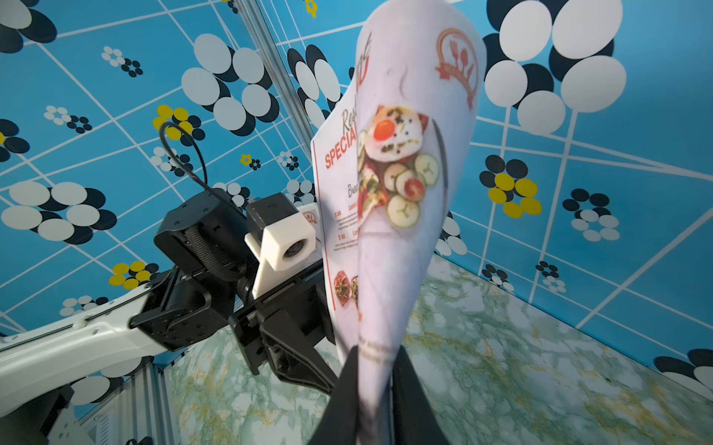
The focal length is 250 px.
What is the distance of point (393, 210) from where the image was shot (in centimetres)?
6.3

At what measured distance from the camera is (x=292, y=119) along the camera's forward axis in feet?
2.546

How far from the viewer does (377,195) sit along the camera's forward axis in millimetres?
65

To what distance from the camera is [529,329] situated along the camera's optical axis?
504 millimetres

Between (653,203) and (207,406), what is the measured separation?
34.89 inches

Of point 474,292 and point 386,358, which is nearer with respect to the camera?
point 386,358

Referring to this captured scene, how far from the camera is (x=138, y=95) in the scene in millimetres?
539

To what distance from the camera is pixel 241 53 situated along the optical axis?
0.631 meters

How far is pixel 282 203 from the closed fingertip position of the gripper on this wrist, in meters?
0.123

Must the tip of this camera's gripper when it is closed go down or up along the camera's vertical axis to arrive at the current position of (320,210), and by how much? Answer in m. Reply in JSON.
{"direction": "up", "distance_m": 0.055}

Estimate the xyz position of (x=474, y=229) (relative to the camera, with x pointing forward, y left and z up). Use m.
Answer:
(0.526, -0.220, -0.023)

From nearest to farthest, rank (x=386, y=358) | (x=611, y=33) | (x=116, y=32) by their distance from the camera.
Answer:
(x=386, y=358), (x=611, y=33), (x=116, y=32)

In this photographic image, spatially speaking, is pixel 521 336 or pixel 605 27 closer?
pixel 605 27

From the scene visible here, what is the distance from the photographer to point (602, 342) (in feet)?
1.499

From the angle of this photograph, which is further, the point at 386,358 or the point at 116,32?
the point at 116,32

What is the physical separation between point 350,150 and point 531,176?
334 millimetres

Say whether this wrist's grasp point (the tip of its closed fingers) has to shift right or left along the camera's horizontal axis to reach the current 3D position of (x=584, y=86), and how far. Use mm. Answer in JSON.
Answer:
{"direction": "right", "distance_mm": 228}

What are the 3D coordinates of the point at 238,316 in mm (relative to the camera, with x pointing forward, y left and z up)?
(208, 110, -77)

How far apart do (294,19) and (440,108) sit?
632 millimetres

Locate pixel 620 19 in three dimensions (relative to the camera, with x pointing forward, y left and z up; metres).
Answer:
(0.220, -0.222, 0.165)

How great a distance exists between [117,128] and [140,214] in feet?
0.619

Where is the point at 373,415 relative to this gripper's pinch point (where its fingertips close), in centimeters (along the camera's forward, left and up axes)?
(-3.1, 0.0, 0.3)

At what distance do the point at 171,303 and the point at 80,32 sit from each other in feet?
1.847

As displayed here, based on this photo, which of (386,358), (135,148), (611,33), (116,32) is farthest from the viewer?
(135,148)

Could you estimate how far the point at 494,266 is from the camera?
0.554m

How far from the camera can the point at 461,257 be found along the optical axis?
2.037 feet

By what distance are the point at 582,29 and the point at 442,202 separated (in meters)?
0.305
